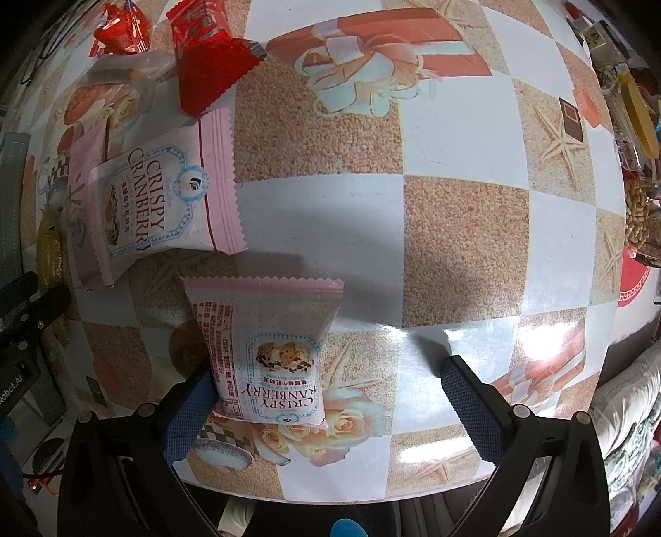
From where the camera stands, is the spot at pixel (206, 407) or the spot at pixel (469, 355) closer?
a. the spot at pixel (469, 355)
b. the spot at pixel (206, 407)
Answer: b. the spot at pixel (206, 407)
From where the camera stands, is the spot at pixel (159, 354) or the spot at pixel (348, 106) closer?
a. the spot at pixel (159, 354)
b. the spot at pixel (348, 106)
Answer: b. the spot at pixel (348, 106)
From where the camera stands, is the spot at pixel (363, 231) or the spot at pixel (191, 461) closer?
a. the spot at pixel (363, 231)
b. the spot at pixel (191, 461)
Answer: a. the spot at pixel (363, 231)
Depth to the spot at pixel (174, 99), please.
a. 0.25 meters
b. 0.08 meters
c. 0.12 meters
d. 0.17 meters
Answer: b. 0.08 meters
